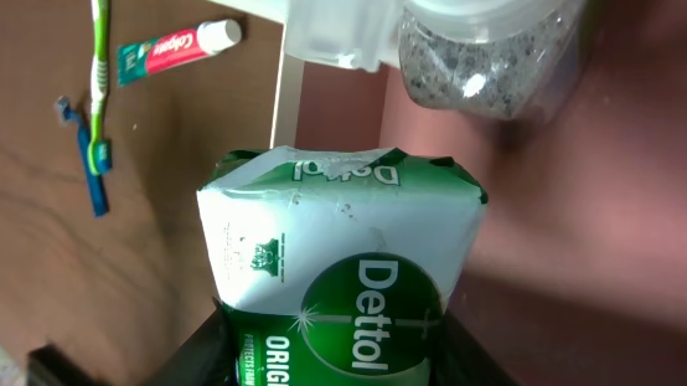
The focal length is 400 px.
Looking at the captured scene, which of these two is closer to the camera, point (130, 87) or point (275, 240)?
point (275, 240)

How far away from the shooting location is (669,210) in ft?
0.541

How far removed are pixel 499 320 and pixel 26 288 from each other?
1.718ft

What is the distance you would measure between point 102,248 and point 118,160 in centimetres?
8.9

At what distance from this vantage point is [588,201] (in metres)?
0.179

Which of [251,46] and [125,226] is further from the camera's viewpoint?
[125,226]

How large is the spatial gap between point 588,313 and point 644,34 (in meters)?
0.121

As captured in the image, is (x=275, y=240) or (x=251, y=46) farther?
(x=251, y=46)

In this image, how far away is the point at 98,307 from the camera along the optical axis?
1.266ft

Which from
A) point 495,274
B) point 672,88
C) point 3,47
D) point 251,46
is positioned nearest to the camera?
point 672,88

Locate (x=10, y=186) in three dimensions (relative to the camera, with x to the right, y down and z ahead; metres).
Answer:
(-0.401, -0.007, 0.471)

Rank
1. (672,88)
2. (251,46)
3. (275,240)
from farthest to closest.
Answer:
(251,46)
(672,88)
(275,240)

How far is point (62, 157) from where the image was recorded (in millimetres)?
406

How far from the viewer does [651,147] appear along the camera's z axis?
0.166 meters

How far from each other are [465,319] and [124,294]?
305 millimetres

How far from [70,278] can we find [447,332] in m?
0.455

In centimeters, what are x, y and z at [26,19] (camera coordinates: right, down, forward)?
(-35.1, -19.3, 43.3)

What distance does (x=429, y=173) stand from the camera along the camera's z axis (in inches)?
2.99

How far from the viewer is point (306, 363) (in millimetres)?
75

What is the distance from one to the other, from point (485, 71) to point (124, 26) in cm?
35.2

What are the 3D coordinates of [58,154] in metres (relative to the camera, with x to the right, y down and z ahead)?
(-0.297, -0.040, 0.410)

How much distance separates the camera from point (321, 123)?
180mm

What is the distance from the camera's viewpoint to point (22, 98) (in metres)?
0.444
